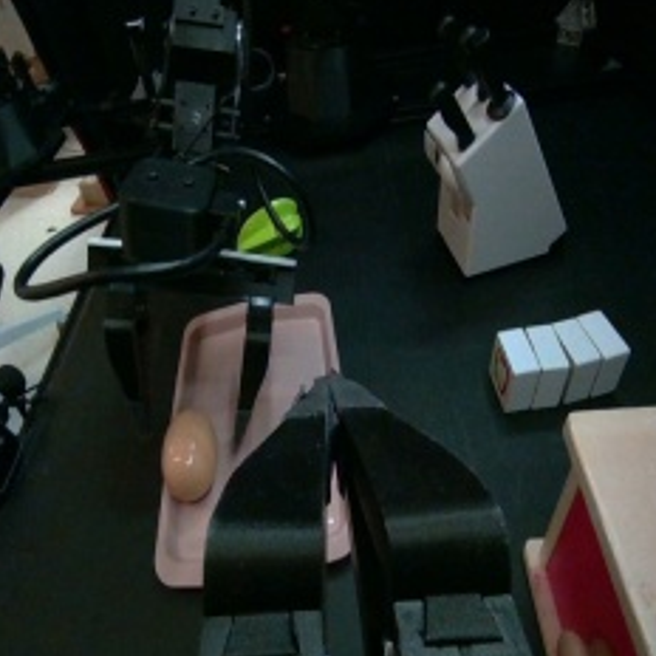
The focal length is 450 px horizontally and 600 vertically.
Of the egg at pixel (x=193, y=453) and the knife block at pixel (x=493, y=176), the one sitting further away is the knife block.
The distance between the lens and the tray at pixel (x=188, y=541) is 321 mm.
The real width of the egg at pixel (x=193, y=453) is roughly 38 mm.
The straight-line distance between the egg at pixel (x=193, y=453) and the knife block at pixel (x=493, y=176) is 305 mm.
